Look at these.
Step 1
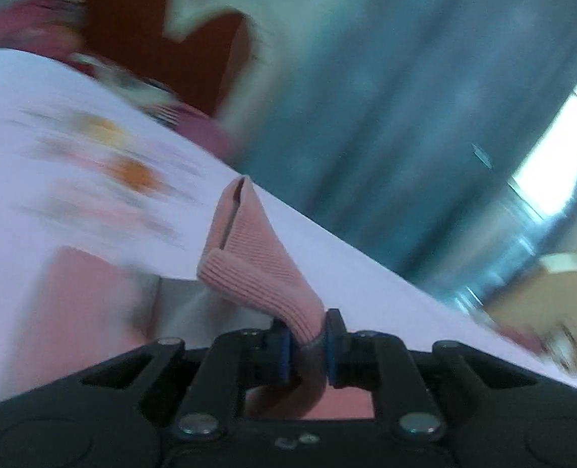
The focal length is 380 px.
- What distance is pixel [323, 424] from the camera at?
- 60 mm
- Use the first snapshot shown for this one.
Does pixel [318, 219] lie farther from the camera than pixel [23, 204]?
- Yes
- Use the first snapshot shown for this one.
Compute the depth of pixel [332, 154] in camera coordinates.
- 1286 mm
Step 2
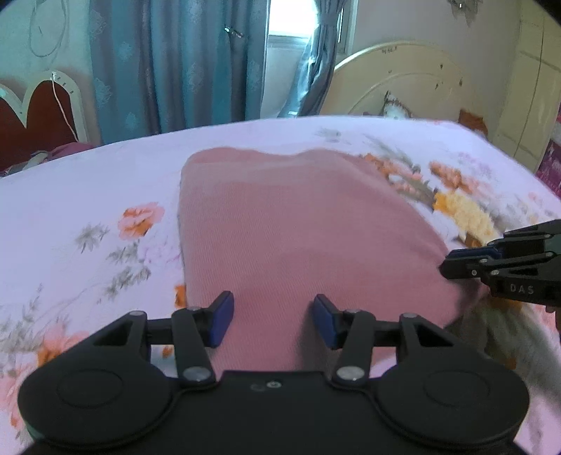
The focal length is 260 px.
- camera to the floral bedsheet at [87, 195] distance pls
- 279 mm
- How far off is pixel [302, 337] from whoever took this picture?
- 149 mm
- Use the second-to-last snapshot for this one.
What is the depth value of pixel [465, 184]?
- 1243 mm
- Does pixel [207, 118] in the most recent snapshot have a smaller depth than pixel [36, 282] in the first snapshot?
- No
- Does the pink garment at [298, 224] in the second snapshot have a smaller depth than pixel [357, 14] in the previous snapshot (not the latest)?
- Yes
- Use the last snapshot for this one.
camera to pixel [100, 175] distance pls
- 317 mm
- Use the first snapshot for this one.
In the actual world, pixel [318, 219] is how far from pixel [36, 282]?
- 1233 mm
